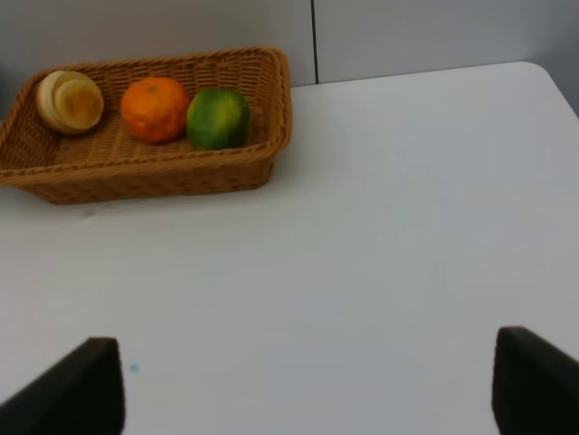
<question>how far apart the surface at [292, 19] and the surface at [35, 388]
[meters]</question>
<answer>0.578 m</answer>
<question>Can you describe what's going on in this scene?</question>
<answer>A brown wicker basket sits toward the back left of a plain white table, with a pale yellowish item, an orange round item and a green round item inside. The rest of the table is mostly empty, and two dark, blurry gripper fingers show at the bottom corners. A grey panel or wall runs behind the table.</answer>
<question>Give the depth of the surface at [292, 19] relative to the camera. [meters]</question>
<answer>0.612 m</answer>
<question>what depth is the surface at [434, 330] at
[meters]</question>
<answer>0.428 m</answer>
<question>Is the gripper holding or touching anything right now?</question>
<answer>No, the gripper isn't holding or touching anything.</answer>
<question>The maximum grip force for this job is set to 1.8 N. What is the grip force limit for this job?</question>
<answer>1.8 N</answer>
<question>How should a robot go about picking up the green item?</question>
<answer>Lower the open fingers around it from above and close them gently, keeping clear of the woven rim and its orange neighbour.</answer>
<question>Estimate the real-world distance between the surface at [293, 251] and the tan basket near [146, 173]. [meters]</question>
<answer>0.153 m</answer>
